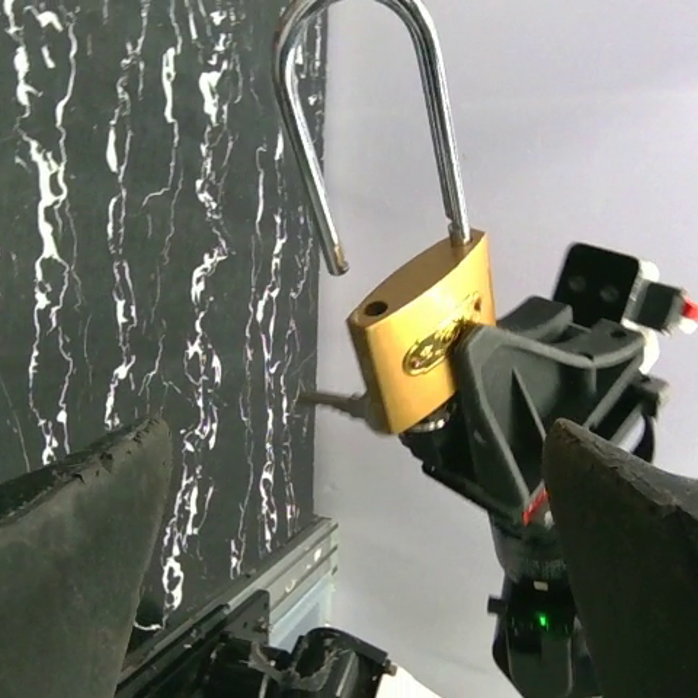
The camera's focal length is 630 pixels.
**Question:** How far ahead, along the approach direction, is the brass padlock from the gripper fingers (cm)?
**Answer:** 4.5 centimetres.

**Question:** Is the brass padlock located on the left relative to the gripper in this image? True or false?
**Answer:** False.

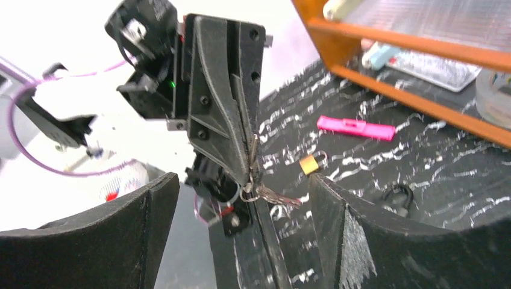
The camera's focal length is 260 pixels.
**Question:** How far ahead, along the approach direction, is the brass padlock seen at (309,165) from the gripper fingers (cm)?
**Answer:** 23.0 centimetres.

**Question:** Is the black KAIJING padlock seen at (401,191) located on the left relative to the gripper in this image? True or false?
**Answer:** False.

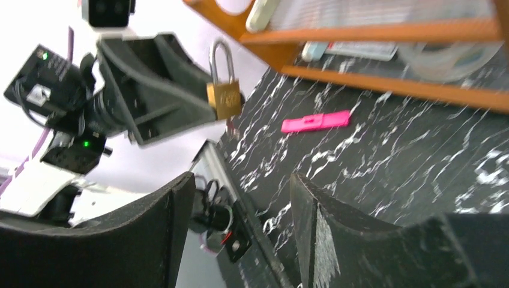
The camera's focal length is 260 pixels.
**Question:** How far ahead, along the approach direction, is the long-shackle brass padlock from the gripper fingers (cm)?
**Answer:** 8.7 centimetres.

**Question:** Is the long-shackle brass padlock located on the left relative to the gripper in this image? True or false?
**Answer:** True.

